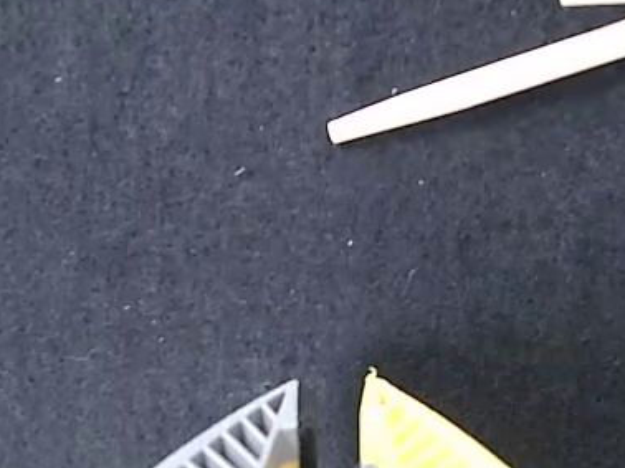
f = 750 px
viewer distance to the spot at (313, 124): 139 millimeters
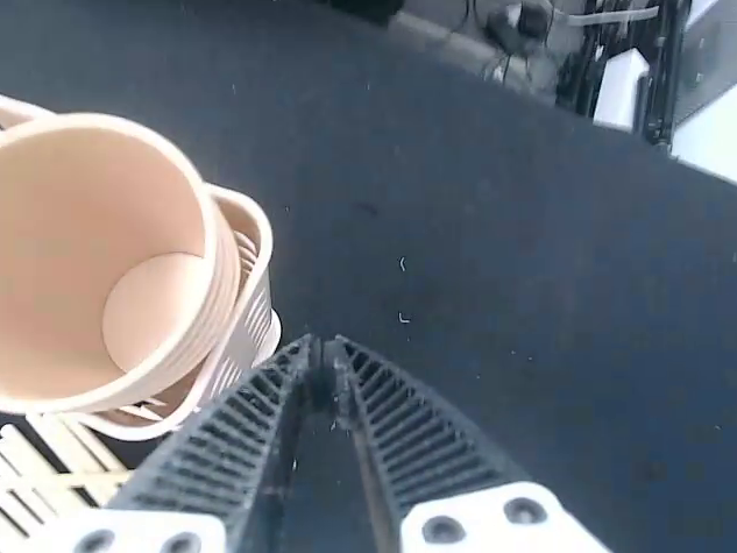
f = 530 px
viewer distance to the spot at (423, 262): 331 millimeters
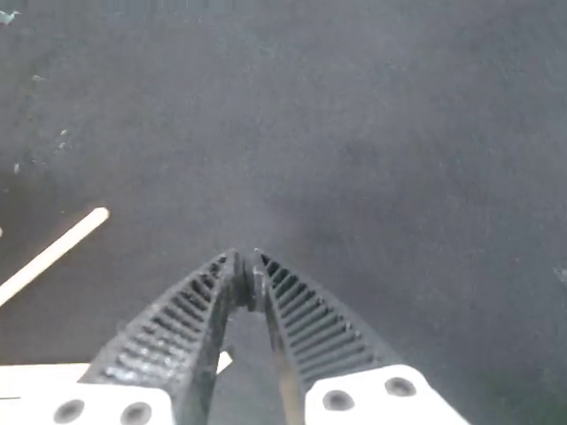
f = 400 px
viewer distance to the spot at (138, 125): 176 millimeters
